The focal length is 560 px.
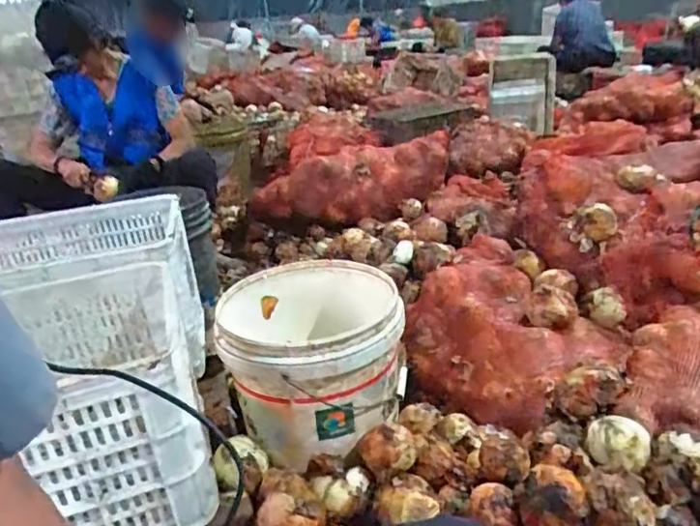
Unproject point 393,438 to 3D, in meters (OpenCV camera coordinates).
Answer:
(0.065, 0.266, 0.856)

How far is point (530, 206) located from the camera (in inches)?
51.28

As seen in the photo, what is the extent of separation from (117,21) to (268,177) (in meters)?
0.873

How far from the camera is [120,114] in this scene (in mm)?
1698

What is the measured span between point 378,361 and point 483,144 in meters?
1.617

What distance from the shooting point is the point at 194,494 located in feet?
2.590

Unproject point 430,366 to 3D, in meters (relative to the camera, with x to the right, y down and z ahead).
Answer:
(0.162, 0.208, 1.129)

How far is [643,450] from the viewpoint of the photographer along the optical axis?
0.774 m

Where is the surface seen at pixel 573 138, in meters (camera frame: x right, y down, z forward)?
(0.896, -0.498, 2.257)

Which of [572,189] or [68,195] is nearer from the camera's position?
[572,189]

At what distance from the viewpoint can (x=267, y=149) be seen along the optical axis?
260.8 centimetres

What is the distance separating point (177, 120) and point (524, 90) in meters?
1.580

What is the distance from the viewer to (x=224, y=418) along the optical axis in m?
1.041

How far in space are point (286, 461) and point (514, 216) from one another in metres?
0.826

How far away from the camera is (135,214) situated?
1.286 meters

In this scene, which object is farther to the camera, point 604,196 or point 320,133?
point 320,133

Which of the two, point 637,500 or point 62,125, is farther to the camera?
point 62,125

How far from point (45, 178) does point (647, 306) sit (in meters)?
1.676

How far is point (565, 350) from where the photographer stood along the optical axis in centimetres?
107.0

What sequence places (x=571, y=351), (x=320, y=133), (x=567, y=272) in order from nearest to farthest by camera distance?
(x=571, y=351) → (x=567, y=272) → (x=320, y=133)

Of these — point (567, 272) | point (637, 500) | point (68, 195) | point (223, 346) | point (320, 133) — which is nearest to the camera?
point (637, 500)

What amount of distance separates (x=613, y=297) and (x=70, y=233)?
1.174 m

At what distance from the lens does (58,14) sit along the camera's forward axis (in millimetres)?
1479
